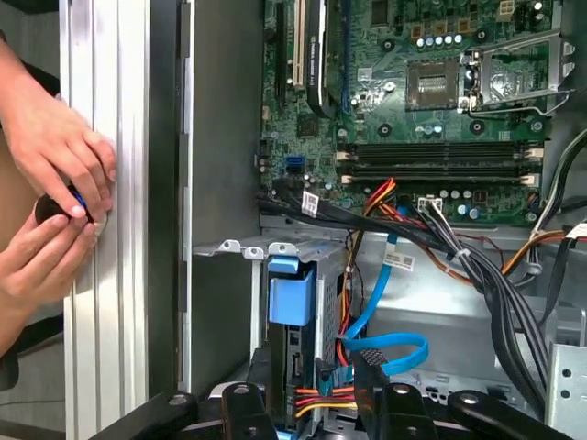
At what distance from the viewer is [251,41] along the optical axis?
1.087 ft

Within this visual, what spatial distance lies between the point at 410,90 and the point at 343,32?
7.6cm

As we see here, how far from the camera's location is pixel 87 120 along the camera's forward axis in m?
0.46

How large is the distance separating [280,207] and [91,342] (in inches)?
13.77

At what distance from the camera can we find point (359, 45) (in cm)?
32.9

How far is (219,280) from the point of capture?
295mm

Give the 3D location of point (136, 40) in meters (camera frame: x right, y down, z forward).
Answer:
(-0.183, -0.217, 0.426)

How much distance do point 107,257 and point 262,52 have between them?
1.014 ft

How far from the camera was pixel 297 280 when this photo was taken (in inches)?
8.34

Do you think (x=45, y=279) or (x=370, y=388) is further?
(x=45, y=279)

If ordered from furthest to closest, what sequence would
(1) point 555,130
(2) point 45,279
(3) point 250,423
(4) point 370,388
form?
1. (2) point 45,279
2. (1) point 555,130
3. (4) point 370,388
4. (3) point 250,423

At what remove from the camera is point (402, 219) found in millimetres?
277

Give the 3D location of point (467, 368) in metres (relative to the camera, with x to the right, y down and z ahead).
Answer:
(0.159, 0.131, 0.327)

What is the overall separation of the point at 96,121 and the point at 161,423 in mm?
452

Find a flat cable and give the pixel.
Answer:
(420,352)

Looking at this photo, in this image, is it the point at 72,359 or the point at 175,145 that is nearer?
the point at 175,145

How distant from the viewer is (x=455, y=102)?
0.995ft

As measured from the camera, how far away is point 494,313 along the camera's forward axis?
0.23 m
